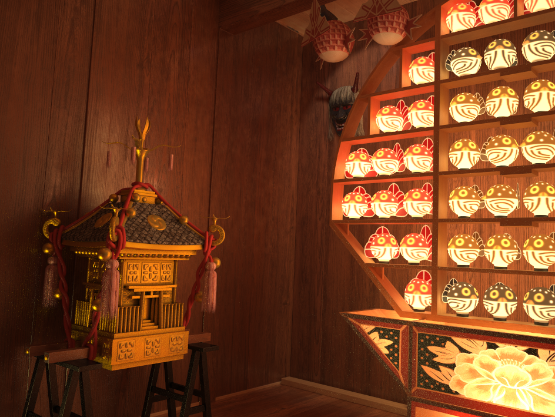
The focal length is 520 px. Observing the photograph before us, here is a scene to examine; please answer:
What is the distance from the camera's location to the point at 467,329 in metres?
2.11

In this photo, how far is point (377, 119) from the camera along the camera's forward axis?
2.65 meters

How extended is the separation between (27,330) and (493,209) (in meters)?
2.13

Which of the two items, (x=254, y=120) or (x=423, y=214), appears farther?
(x=254, y=120)

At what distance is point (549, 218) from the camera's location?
6.71 ft

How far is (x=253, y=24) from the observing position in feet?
10.4

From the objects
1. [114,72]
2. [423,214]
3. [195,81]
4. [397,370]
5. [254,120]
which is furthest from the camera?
[254,120]

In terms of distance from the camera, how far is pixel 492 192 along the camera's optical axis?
2.20 meters

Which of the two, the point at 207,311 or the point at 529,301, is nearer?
the point at 529,301

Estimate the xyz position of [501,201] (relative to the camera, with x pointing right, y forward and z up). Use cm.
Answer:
(96, 218, 3)

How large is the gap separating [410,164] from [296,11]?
1.17m

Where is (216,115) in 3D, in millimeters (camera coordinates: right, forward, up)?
(-377, 3233, 576)

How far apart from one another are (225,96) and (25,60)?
119 cm

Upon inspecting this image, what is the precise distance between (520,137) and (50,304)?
2494mm

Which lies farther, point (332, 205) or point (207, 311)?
point (332, 205)

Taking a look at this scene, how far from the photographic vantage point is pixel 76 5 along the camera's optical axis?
2.60 m

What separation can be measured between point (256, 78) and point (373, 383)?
212cm

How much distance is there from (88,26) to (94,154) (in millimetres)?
634

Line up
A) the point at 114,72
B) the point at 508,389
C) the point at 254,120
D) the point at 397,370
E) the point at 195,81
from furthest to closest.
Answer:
the point at 254,120
the point at 195,81
the point at 114,72
the point at 397,370
the point at 508,389

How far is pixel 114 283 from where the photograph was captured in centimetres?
207

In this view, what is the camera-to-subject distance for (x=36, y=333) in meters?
2.43

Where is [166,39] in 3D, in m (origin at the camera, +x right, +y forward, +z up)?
(-0.63, 2.99, 0.96)

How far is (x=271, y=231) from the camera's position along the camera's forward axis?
3.59m
